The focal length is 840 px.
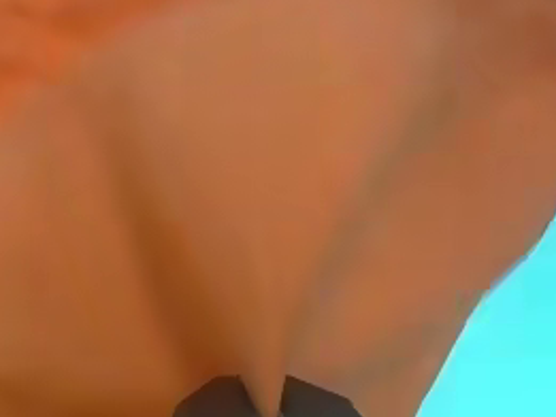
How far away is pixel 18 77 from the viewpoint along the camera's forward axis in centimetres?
19.0

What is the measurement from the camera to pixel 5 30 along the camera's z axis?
0.637ft

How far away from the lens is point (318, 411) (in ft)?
0.256

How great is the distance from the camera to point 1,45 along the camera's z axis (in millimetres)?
193

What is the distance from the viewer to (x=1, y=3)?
0.196 m
